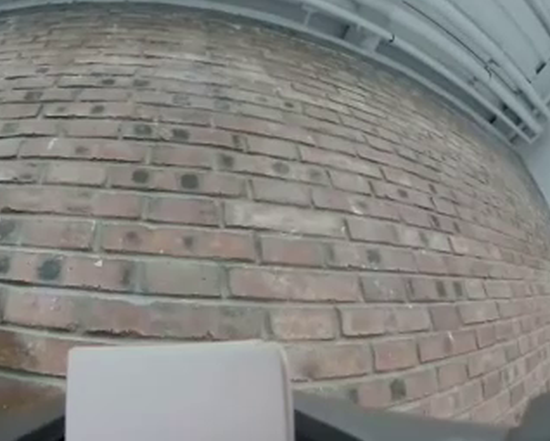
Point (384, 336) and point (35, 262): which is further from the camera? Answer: point (384, 336)
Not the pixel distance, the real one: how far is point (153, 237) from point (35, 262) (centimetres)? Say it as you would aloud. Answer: eighteen centimetres
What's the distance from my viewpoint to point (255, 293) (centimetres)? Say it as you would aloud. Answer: thirty-seven centimetres
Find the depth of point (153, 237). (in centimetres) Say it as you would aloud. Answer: thirty-five centimetres
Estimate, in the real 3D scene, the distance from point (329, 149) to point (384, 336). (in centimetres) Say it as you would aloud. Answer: forty-two centimetres
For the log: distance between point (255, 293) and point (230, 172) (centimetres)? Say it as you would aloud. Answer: twenty-three centimetres
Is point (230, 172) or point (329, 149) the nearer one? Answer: point (230, 172)
